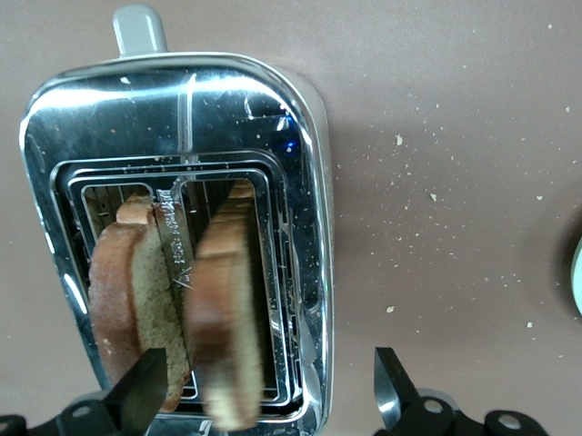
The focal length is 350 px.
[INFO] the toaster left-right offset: left by 4.6 cm
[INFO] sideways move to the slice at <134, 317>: left by 5.7 cm
